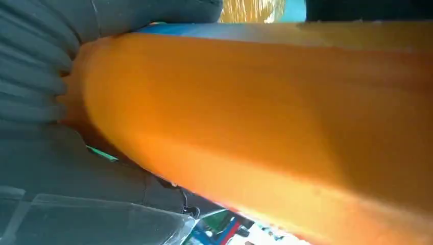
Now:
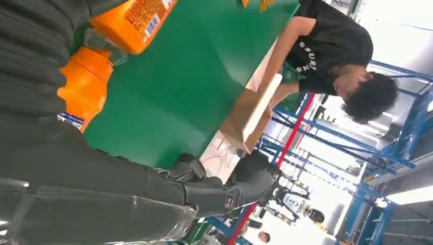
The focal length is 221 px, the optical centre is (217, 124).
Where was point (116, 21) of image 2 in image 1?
out of view
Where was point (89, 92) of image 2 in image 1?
out of view
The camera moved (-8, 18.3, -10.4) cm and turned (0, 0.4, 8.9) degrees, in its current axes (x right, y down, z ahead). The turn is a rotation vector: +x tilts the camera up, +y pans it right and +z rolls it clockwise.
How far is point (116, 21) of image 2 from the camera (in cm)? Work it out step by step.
In image 1: out of view, so can't triangulate
Depth by eye ≈ 28.0 cm
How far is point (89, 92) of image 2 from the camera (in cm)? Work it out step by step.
In image 1: out of view, so can't triangulate
Depth by eye ≈ 28.6 cm
